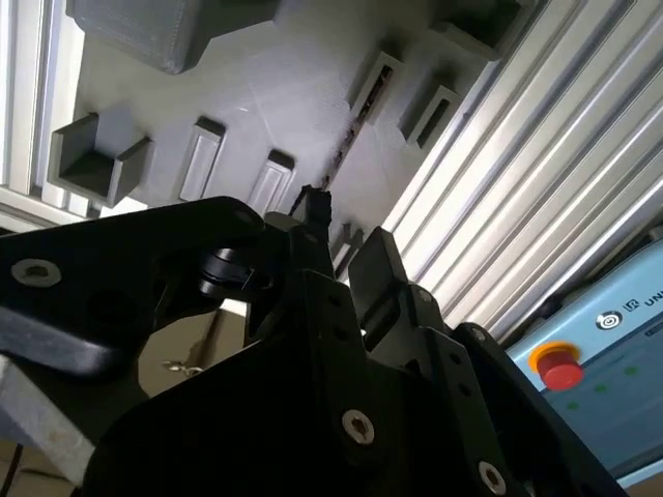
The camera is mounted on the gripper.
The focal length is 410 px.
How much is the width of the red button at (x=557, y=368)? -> Around 2.6 cm
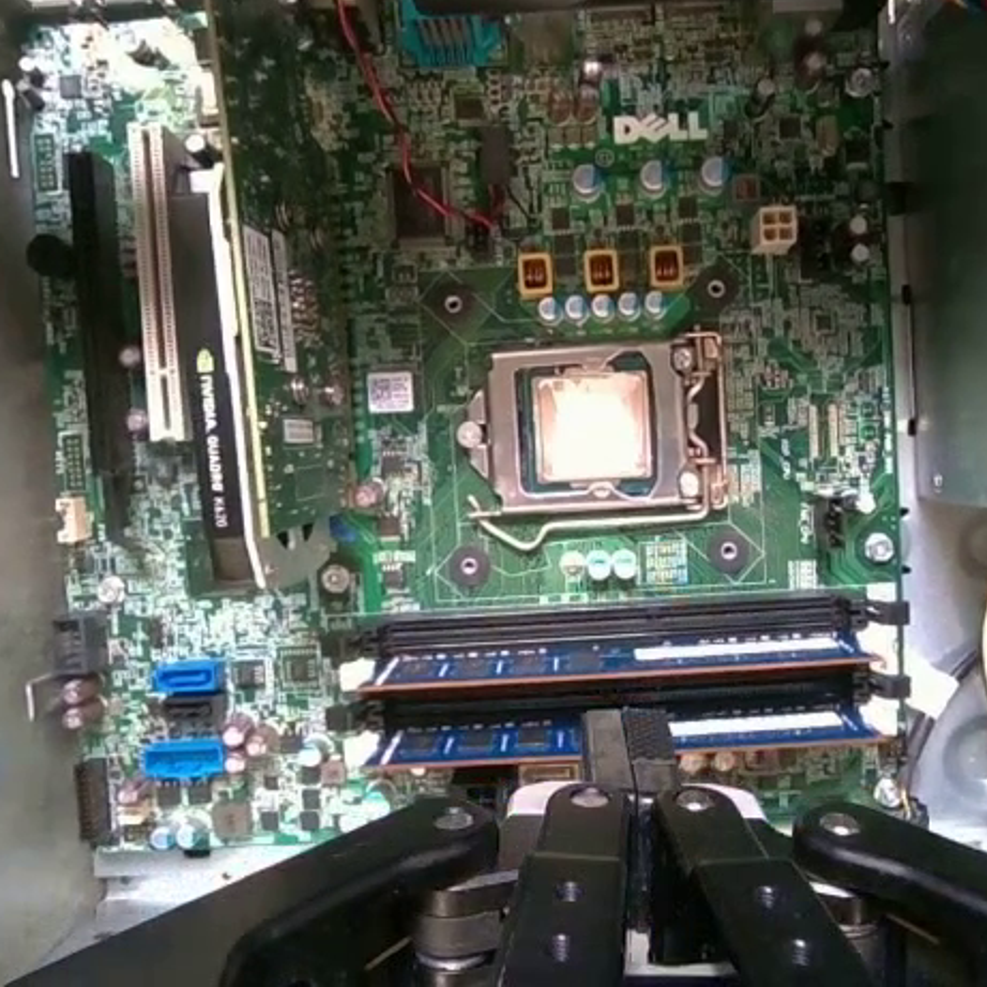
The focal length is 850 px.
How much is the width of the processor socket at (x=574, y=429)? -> Around 4.8 cm
